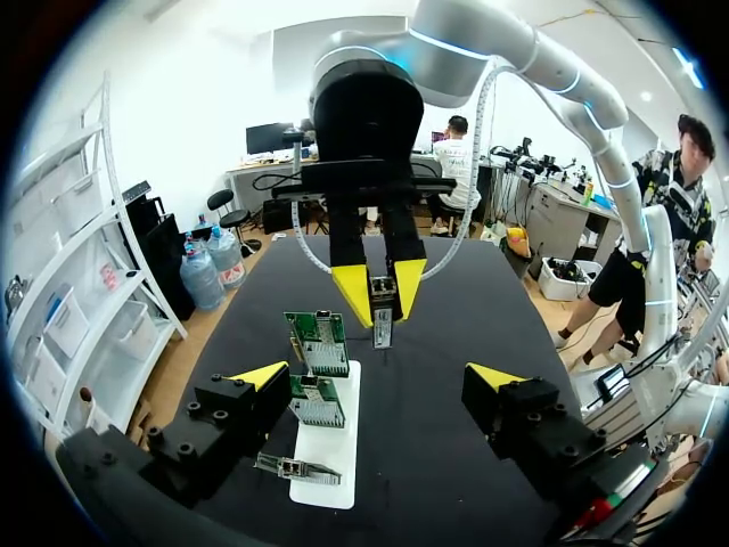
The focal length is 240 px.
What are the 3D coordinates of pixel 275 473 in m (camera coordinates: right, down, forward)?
(-0.087, 0.167, 0.141)

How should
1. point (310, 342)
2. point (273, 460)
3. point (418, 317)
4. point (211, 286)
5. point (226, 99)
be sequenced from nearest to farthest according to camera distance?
point (273, 460) → point (310, 342) → point (418, 317) → point (211, 286) → point (226, 99)

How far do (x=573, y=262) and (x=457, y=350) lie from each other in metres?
1.910

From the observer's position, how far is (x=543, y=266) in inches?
61.97

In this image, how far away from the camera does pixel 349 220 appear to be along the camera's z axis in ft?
0.501

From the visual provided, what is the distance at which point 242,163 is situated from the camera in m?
2.212

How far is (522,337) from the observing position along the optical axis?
0.392 metres

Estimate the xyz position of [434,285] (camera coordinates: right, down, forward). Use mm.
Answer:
(129, 15, 519)

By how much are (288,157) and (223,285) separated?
145.6cm

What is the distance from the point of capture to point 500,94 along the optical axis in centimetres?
190.9

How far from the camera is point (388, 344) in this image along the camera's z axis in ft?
0.527

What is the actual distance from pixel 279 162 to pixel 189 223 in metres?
1.062

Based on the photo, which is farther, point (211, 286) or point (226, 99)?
point (226, 99)

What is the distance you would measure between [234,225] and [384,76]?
2.133m

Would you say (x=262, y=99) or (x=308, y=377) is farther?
(x=262, y=99)

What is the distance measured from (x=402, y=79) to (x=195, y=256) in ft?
5.573

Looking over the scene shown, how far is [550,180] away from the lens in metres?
1.892

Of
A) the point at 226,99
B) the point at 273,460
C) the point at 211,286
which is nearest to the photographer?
the point at 273,460

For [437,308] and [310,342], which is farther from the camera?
[437,308]

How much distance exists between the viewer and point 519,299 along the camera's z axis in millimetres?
478

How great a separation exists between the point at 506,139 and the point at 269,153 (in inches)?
112.01

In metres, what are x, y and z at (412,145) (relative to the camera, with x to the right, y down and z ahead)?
(0.026, -0.094, 0.149)

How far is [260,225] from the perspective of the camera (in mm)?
2548
